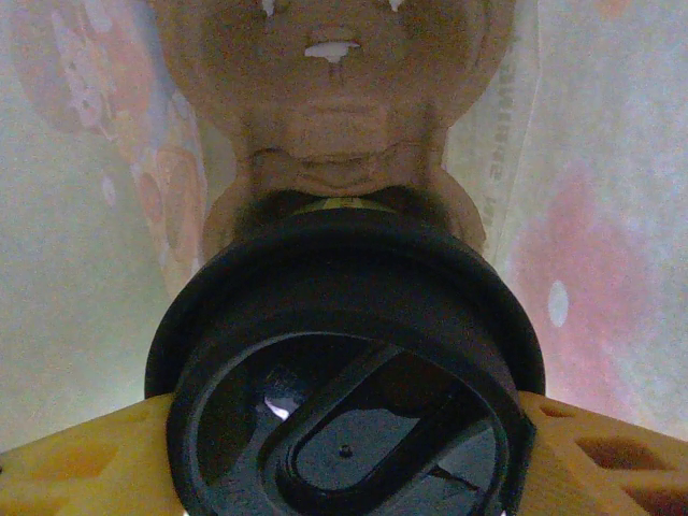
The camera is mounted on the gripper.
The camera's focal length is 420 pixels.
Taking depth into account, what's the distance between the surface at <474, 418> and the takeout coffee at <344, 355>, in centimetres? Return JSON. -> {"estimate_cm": 2.5}
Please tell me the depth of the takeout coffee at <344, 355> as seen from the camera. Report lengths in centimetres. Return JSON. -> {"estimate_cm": 7.7}
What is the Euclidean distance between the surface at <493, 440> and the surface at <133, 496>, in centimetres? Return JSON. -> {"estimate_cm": 6.2}
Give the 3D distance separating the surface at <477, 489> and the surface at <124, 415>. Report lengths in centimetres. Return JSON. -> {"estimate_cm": 6.9}
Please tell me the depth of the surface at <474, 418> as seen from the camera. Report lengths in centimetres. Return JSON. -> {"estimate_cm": 7.4}
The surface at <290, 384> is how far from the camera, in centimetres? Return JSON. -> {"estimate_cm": 7.9}
